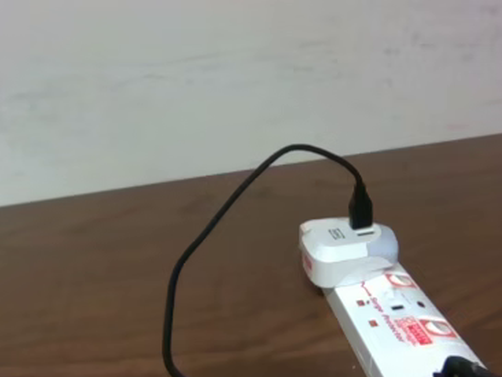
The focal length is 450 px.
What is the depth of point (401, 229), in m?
0.427
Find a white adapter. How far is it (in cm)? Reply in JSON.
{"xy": [402, 336], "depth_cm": 28.0}
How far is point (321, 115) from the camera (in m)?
0.578
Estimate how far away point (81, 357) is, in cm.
34.7
